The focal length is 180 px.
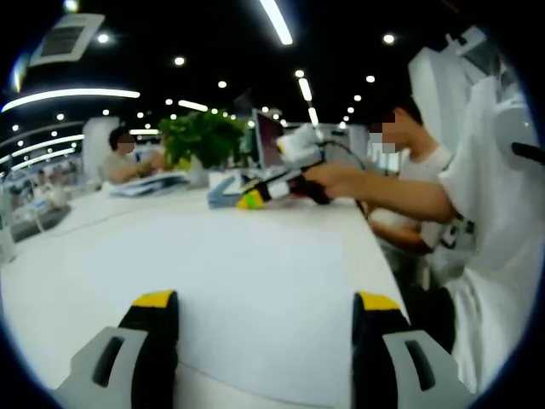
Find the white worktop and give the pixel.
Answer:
(86,230)

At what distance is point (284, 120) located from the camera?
5.294 metres

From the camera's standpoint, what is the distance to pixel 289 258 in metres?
0.163

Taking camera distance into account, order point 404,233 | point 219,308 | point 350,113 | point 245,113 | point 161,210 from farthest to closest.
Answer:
point 350,113, point 245,113, point 404,233, point 161,210, point 219,308

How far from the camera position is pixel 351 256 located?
6.32 inches

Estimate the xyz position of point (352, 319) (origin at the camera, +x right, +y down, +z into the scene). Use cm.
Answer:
(4.8, 6.6, 8.7)

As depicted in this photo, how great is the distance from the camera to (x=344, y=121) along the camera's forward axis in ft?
16.426

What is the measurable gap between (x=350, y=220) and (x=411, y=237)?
436mm

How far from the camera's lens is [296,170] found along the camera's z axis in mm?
337

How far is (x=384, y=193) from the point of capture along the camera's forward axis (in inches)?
11.84

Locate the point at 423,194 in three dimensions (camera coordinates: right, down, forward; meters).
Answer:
(0.309, -0.033, 0.272)

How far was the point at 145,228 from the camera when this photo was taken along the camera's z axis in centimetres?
22.0

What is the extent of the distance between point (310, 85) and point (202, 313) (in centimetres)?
500.9

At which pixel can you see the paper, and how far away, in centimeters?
(255, 273), 14.2 centimeters

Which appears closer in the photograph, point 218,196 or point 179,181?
point 218,196

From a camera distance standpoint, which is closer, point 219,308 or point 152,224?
point 219,308

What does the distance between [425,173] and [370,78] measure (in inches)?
158.62

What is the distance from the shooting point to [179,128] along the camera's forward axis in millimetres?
451

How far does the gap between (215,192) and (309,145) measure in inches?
7.81
